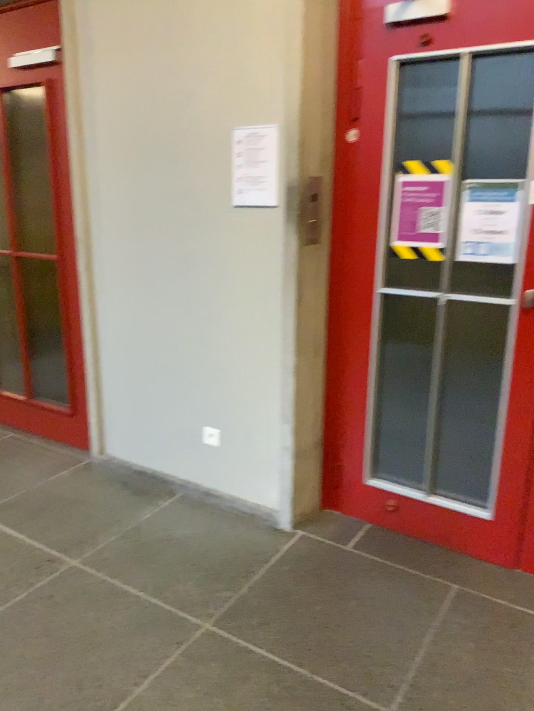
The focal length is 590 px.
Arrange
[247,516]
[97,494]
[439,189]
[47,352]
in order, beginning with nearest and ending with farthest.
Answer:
[439,189] → [247,516] → [97,494] → [47,352]

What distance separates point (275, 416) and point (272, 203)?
0.91 metres

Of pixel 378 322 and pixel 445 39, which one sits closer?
pixel 445 39

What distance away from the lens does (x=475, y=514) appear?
7.97ft

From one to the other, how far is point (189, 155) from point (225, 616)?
185cm

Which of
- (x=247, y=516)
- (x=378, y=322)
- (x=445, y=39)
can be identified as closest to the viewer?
(x=445, y=39)

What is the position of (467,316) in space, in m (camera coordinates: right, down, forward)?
(1.54, -0.24, 4.52)

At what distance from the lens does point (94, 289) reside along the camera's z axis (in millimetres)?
3037

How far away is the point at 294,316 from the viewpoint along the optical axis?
2465 millimetres

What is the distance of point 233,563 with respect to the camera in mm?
2391

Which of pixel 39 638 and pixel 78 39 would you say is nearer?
pixel 39 638

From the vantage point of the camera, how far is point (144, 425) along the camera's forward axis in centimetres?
305

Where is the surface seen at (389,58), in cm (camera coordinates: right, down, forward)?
(46, -109, 222)

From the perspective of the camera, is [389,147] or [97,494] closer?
[389,147]

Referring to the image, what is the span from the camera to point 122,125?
2.72m

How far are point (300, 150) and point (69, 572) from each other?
188 cm

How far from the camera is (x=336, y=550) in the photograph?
2.49 metres

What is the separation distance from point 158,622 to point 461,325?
327 cm

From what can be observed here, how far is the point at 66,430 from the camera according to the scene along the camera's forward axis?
3.48 m

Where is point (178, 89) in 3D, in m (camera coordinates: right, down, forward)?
(-0.37, -1.10, 2.51)

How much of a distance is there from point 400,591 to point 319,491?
62 centimetres

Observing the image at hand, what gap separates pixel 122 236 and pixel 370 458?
1574 mm

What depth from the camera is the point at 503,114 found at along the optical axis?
4.22 m
